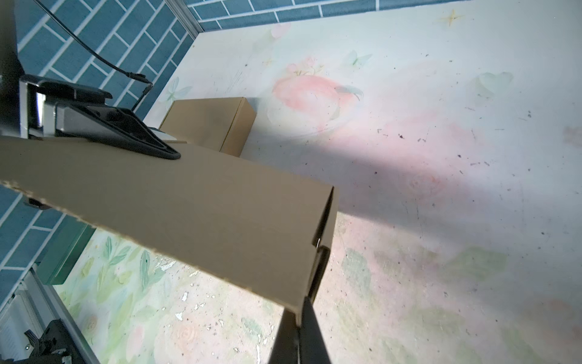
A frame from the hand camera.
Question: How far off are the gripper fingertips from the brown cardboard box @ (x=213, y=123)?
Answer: 0.358 meters

